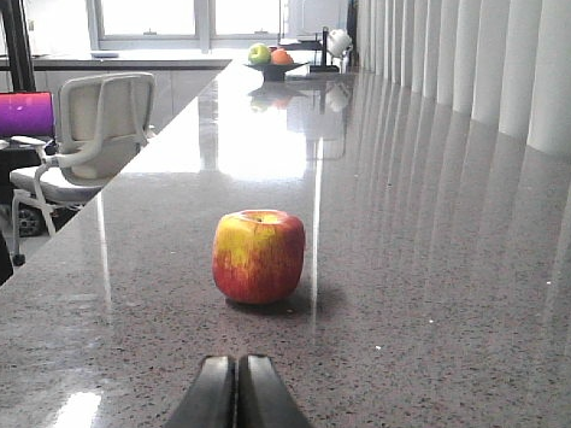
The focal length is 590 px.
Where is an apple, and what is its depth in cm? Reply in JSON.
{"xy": [258, 247], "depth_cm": 40.8}
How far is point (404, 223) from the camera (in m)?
0.625
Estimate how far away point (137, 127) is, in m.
2.513
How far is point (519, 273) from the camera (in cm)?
49.3
